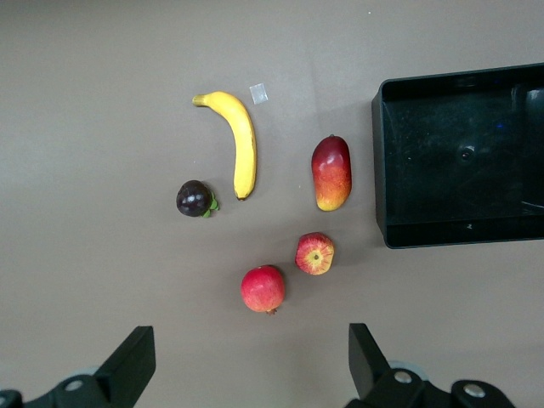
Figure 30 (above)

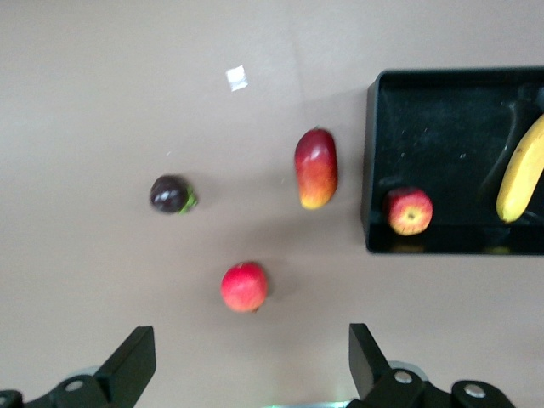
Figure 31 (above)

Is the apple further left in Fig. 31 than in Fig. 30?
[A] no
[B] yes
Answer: A
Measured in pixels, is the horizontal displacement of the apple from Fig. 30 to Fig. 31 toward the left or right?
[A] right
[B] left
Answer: A
